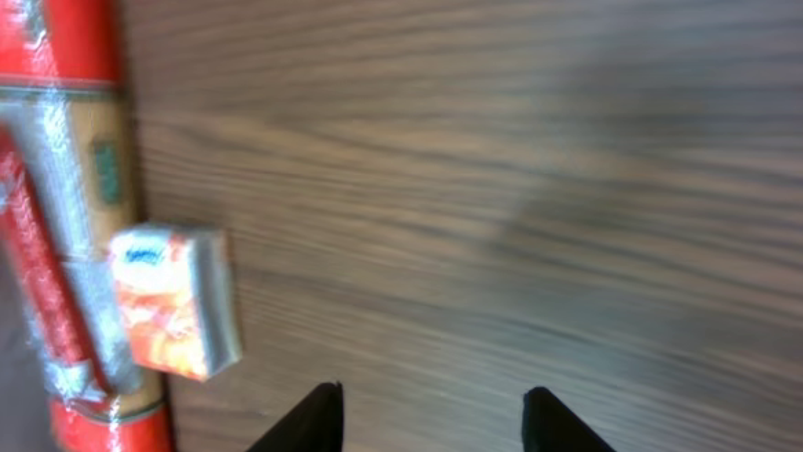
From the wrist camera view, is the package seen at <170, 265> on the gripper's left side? Yes.
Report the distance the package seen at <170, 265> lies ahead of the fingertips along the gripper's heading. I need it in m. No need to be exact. 0.11 m from the fingertips.
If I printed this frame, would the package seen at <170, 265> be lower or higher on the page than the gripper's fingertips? In the frame, the package seen at <170, 265> appears higher than the gripper's fingertips.
